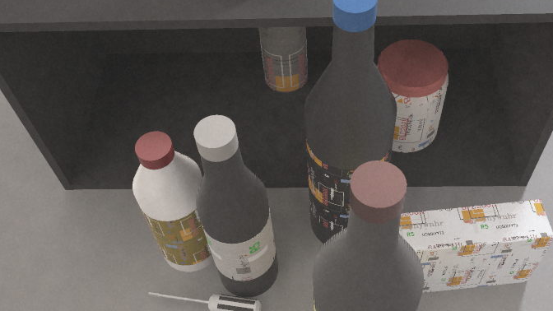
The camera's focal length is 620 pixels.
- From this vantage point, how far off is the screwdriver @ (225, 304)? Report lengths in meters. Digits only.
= 0.598
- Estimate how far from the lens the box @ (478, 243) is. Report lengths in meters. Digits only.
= 0.529
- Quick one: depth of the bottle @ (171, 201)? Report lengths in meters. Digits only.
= 0.536
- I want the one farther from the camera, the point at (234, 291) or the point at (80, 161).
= point at (80, 161)
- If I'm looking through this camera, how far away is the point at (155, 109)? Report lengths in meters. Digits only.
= 0.756
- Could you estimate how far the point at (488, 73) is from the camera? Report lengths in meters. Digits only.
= 0.753
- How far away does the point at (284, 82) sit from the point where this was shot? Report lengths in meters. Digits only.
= 0.737
